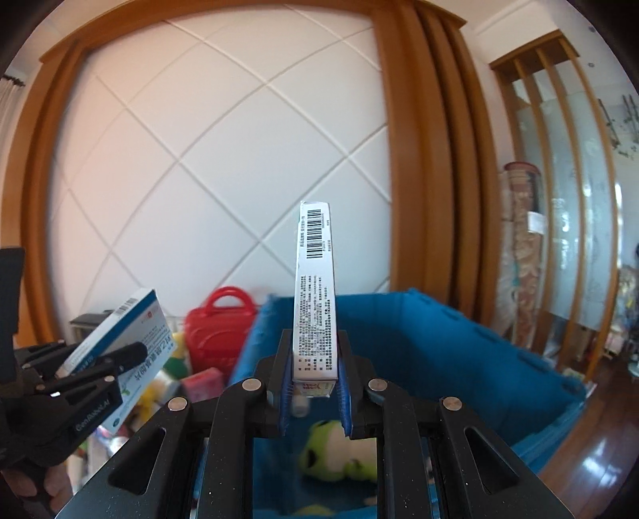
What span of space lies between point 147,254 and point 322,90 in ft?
2.838

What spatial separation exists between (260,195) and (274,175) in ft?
0.269

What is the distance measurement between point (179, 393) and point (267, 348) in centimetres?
36.2

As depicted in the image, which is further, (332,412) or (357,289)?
(357,289)

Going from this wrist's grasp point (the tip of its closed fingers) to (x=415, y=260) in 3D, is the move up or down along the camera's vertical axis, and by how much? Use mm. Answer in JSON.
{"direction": "up", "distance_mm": 79}

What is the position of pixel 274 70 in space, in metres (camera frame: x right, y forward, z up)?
(-0.149, 0.683, 0.754)

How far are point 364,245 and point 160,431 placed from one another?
841mm

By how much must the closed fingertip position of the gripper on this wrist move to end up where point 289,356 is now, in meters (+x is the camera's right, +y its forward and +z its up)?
(-0.012, -0.032, 0.002)

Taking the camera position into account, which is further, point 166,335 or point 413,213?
point 413,213

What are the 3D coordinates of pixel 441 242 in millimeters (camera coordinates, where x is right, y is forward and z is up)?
(418, 737, 101)

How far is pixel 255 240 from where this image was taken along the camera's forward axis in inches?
30.97

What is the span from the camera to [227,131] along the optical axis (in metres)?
0.705

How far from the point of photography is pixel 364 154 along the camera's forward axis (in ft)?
2.613

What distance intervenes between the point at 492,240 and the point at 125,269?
54.89 inches

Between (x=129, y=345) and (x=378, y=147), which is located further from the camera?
(x=378, y=147)

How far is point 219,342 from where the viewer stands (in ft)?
2.112

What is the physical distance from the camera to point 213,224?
754 mm

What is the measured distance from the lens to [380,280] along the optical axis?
87.9cm

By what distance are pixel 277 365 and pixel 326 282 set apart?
0.047m

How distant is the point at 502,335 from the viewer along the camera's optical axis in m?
0.835

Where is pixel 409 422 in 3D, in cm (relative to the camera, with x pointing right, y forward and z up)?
(2.7, 5.6, -4.2)

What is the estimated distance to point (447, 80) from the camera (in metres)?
0.639

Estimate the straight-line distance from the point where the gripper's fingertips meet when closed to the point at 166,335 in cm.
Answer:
17.2

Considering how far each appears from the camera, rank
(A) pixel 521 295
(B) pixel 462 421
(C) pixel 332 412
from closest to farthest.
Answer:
(B) pixel 462 421
(C) pixel 332 412
(A) pixel 521 295

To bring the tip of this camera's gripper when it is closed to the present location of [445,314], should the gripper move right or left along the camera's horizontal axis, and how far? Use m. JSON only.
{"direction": "right", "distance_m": 0.278}

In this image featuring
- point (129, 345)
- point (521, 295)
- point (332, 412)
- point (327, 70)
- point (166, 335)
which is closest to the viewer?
point (129, 345)

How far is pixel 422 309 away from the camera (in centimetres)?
56.6
